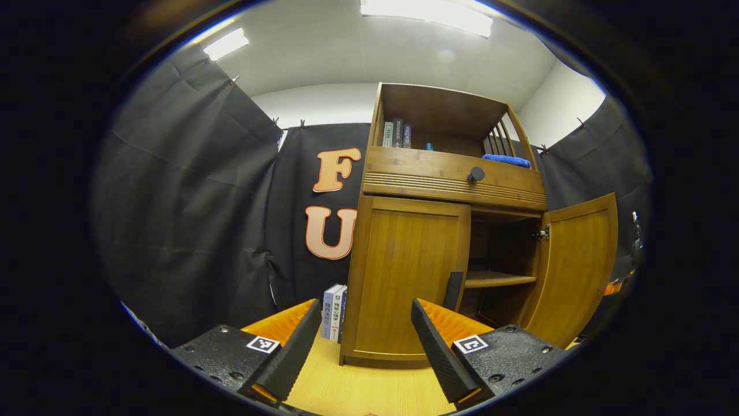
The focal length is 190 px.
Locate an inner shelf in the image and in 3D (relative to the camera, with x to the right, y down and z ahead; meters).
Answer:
(499, 279), at (0.373, 0.224, 0.390)

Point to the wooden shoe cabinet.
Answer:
(450, 179)

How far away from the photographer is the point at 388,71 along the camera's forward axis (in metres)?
1.593

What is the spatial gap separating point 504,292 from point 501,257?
0.162 meters

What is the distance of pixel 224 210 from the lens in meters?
0.647

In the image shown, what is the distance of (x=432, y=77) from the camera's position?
1537mm

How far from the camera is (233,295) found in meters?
0.627

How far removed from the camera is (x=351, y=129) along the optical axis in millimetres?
1068

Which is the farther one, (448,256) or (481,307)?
(481,307)

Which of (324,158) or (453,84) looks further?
(453,84)

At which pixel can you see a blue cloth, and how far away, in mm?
(507, 160), 464 mm

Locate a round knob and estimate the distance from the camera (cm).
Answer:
(476, 174), 39.1 cm

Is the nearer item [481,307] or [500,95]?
[481,307]

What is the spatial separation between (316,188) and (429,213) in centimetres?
74.4

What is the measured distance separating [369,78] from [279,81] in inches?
51.97

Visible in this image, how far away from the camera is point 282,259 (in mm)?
937

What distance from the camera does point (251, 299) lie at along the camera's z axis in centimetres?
72.3

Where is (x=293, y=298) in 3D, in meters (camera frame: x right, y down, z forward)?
(-0.446, 0.596, 0.921)

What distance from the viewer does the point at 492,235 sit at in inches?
26.66

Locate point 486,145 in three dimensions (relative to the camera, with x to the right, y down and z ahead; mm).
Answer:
(674, -415, 836)

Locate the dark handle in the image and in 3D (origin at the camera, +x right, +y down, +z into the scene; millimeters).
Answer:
(453, 290), at (196, 210, 354)

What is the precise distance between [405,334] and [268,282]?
0.818 metres
